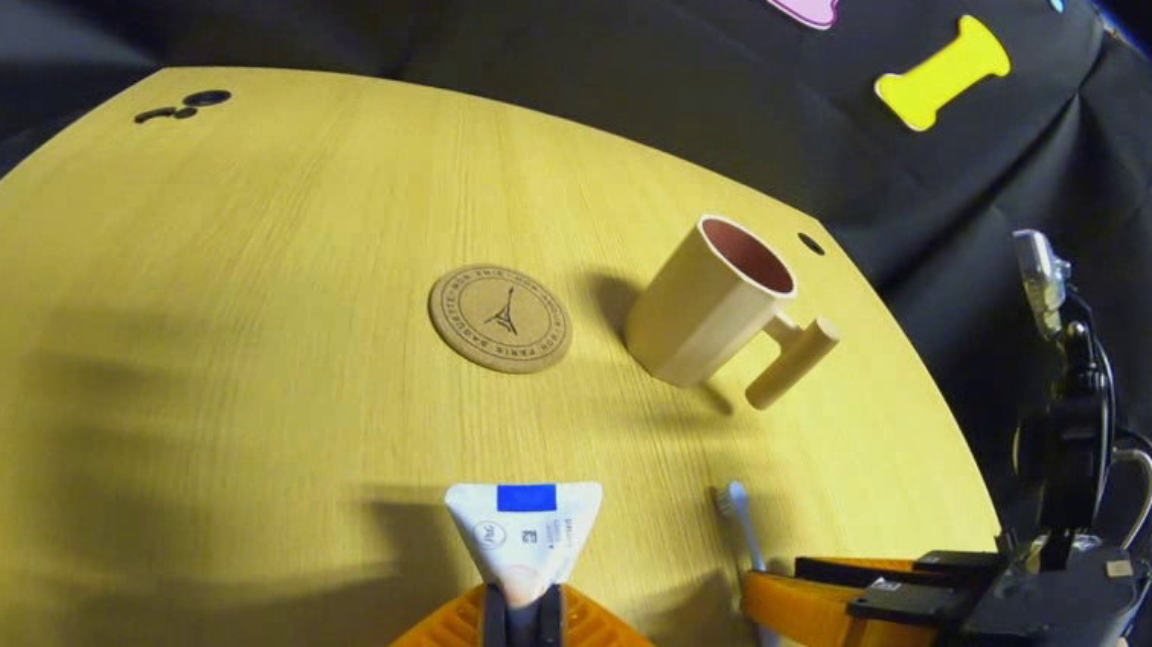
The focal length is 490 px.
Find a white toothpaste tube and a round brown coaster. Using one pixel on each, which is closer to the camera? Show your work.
White toothpaste tube: at (520, 521), depth: about 13.9 cm
Round brown coaster: at (500, 315), depth: about 29.0 cm
Comparison: 13.9 < 29.0
Answer: white toothpaste tube
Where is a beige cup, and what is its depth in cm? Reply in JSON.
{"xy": [723, 285], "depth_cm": 25.0}
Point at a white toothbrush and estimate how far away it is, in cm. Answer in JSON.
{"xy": [730, 498], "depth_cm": 26.0}
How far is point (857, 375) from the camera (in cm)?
43.4
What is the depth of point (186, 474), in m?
0.169
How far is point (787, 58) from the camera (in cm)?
41.8
